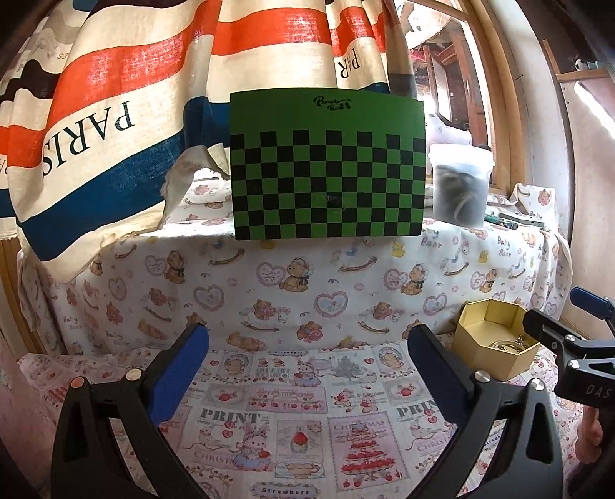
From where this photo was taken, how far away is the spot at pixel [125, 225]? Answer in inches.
The camera is 8.8 inches from the spot at pixel [125, 225].

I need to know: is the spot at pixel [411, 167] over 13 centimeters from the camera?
Yep.

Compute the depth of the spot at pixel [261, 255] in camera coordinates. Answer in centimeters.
It's 23.0 centimeters away.

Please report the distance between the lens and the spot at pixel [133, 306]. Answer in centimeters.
Around 23.9 centimeters.

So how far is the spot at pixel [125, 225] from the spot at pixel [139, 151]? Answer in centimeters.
The distance is about 9.1 centimeters.

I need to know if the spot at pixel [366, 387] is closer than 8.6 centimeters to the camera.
Nope.

